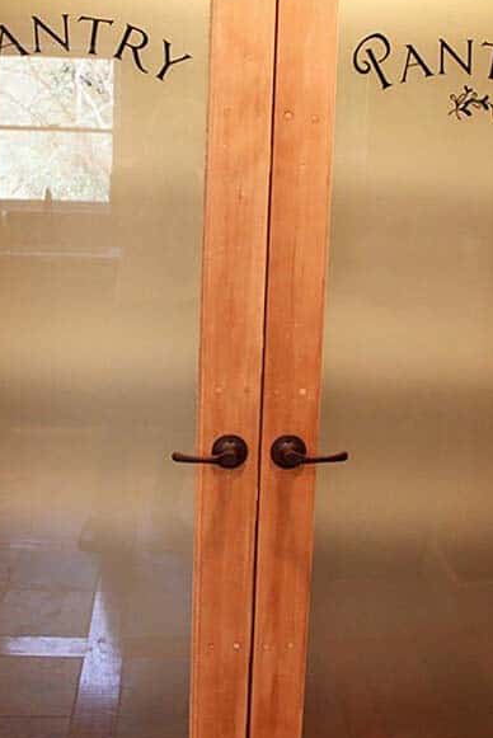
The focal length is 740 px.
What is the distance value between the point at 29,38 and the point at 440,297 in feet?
3.09

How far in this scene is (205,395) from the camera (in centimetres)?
147

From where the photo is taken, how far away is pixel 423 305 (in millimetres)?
1504

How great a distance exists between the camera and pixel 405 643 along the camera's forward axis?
5.45 ft

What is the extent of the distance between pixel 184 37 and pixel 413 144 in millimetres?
485

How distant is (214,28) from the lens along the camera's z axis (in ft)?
4.34

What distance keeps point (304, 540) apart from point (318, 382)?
33 centimetres

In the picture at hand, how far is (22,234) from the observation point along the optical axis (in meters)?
1.42

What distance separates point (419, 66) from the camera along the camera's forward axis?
4.56 ft

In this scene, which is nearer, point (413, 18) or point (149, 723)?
point (413, 18)

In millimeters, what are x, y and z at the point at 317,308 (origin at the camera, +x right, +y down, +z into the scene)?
(139, -121, 1440)

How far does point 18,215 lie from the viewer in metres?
1.41

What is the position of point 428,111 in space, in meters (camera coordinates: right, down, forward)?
(0.36, -0.50, 1.41)

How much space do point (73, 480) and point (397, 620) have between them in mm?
768

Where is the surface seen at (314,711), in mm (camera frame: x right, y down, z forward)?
(149, 751, 1660)

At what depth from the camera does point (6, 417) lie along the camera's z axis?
1.50 metres

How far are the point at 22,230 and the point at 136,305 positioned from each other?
0.86 ft

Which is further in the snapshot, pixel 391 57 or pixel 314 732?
pixel 314 732

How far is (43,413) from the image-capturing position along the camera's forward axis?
150cm

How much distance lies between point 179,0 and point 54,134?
0.34 meters

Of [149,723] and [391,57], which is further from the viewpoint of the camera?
[149,723]
